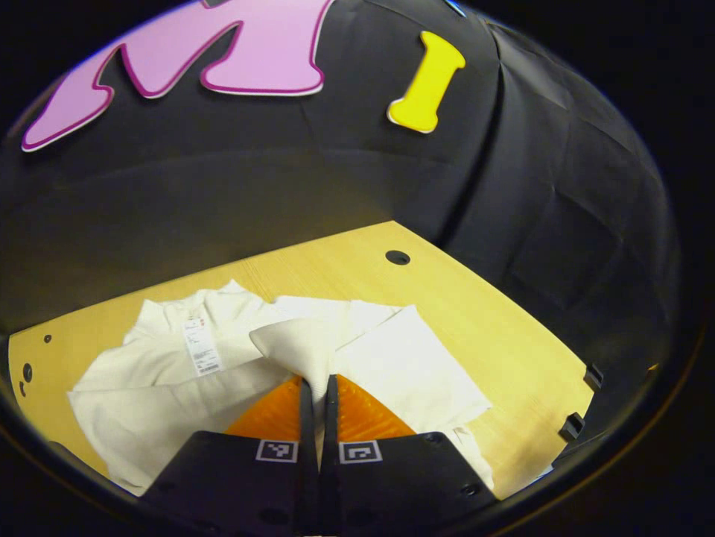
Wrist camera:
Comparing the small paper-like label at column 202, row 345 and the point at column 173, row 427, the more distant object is the small paper-like label at column 202, row 345.
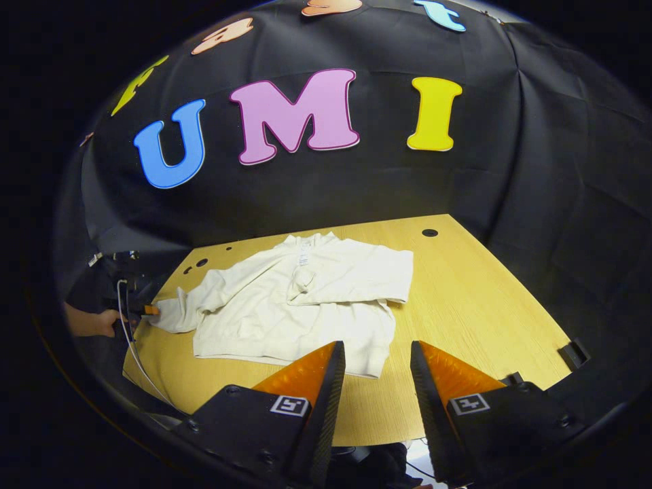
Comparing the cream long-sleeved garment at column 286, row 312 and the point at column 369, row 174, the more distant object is the point at column 369, row 174.
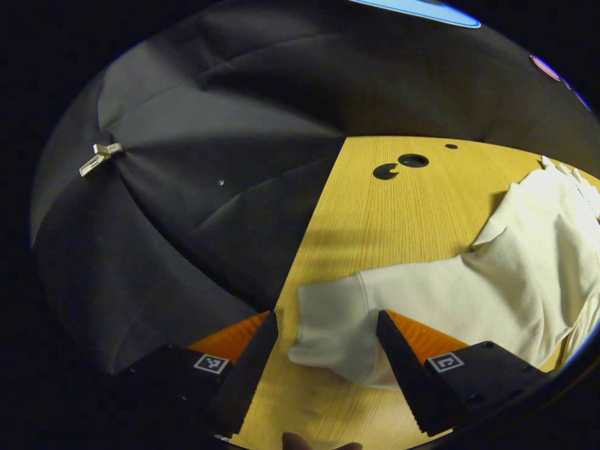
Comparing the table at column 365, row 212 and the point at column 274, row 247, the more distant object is the point at column 274, row 247.
